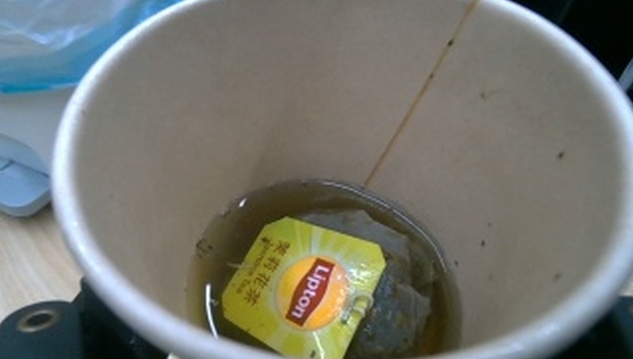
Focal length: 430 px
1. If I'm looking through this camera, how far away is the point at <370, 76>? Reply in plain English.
Roughly 11.1 cm.
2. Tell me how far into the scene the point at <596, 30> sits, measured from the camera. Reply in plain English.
It's about 177.2 cm away.
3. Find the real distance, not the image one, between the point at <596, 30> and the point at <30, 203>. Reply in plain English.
Estimated: 203.5 cm.
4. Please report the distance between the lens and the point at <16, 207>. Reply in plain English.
I'd say 29.7 cm.
